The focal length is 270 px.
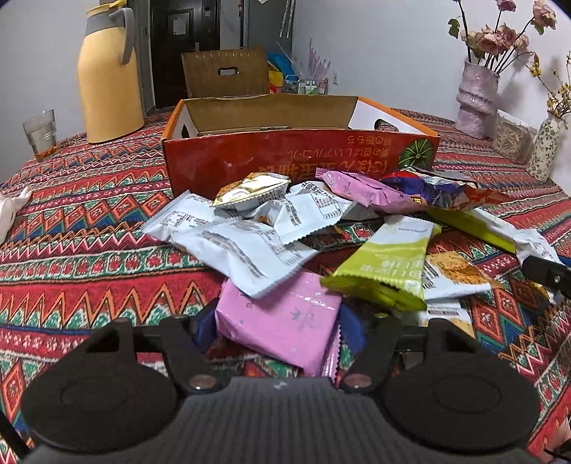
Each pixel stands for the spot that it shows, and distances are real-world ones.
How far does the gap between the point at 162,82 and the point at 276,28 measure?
96.11 inches

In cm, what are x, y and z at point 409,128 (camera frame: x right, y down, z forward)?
(18.5, -16.0, 33.1)

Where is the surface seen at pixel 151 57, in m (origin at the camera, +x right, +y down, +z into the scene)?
(-2.175, -3.026, 3.299)

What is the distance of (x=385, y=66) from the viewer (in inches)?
44.89

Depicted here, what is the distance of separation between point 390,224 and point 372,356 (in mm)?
153

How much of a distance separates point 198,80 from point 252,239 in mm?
1070

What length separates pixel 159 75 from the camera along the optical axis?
3.55 meters

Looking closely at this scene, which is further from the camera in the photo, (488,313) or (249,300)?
(488,313)

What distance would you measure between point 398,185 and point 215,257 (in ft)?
0.62

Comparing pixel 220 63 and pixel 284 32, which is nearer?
pixel 220 63

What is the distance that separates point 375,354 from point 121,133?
0.57m

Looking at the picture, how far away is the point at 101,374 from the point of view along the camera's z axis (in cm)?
5.1

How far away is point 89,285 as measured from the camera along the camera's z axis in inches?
6.61

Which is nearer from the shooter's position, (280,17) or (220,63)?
(220,63)

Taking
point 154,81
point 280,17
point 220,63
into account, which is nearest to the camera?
point 220,63

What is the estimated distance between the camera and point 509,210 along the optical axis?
289 millimetres

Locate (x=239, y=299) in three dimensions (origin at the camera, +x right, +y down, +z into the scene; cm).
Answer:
(-2.1, 3.1, 13.2)

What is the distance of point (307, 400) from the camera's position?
5.2cm

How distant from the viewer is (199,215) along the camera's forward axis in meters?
0.20

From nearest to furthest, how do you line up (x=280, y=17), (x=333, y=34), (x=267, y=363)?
(x=267, y=363) → (x=333, y=34) → (x=280, y=17)

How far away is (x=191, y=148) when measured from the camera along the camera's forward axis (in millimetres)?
219

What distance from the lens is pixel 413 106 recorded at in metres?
1.04

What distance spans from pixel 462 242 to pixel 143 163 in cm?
41.5
